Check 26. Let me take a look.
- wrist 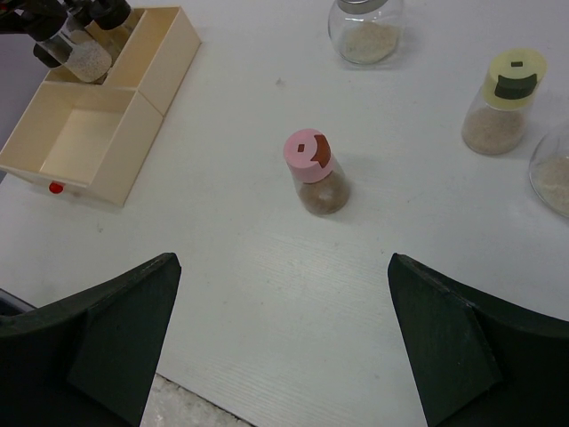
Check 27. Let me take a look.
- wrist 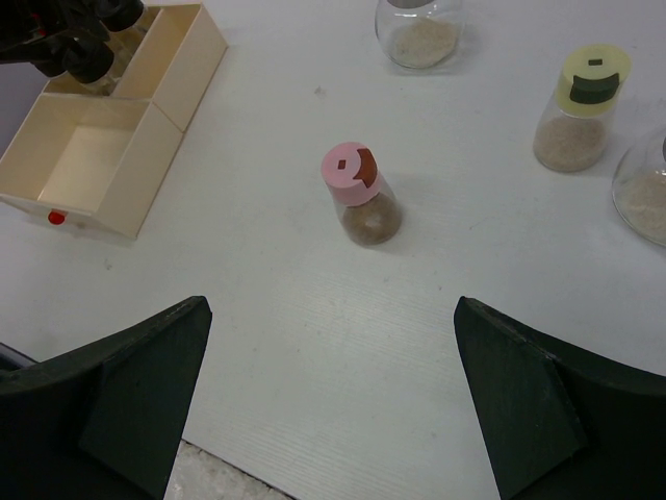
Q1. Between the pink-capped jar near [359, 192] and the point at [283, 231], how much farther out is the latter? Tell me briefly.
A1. The point at [283, 231] is 4.6 inches farther back.

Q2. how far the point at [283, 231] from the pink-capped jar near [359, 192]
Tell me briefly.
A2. I get 5.7 inches.

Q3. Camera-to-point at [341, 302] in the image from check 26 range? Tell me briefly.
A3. Looks like 15.3 inches.

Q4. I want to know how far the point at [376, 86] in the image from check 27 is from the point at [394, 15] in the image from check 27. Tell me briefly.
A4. 3.4 inches or so.

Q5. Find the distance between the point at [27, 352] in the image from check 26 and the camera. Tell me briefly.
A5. 2.5 inches.

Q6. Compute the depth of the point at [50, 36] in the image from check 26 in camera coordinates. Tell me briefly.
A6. Maybe 19.0 inches.

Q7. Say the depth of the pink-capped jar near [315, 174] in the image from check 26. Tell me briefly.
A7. Roughly 14.1 inches from the viewpoint.

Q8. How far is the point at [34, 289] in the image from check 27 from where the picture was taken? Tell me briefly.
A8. The depth is 21.7 inches.

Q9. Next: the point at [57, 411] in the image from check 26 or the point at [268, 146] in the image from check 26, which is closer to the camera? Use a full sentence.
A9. I'd say the point at [57, 411] in the image from check 26.

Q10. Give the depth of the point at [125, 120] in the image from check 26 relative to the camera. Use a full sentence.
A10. The camera is 19.9 inches from the point at [125, 120] in the image from check 26.

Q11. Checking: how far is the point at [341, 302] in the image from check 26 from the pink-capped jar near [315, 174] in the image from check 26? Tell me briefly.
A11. I get 5.7 inches.

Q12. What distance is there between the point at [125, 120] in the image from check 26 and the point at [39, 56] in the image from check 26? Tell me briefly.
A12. About 8.0 inches apart.

